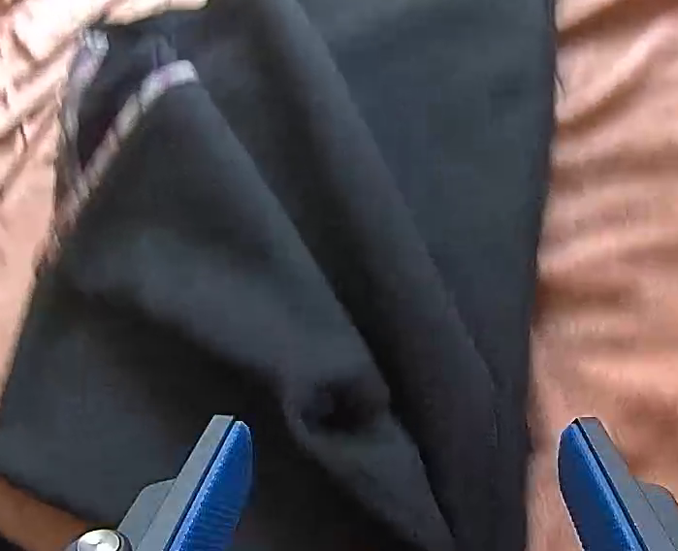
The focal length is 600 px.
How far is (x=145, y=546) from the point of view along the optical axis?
7.9 cm

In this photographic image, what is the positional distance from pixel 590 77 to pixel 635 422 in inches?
6.89

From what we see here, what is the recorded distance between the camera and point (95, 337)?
0.967ft

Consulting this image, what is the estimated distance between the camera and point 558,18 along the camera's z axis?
0.315 meters

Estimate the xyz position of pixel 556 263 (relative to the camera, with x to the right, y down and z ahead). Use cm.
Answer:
(9.4, -0.5, 25.7)

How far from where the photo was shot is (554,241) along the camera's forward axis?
0.262m

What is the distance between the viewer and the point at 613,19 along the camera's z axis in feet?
0.974

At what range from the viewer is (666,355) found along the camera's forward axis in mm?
221

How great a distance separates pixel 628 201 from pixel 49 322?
0.991 ft

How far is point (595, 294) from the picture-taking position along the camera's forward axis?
0.246 meters

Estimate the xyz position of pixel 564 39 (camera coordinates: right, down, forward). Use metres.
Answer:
(0.121, -0.131, 0.307)

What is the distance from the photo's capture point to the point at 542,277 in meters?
0.258

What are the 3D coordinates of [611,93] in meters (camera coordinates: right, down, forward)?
(0.132, -0.090, 0.273)

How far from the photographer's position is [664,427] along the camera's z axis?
0.207 m
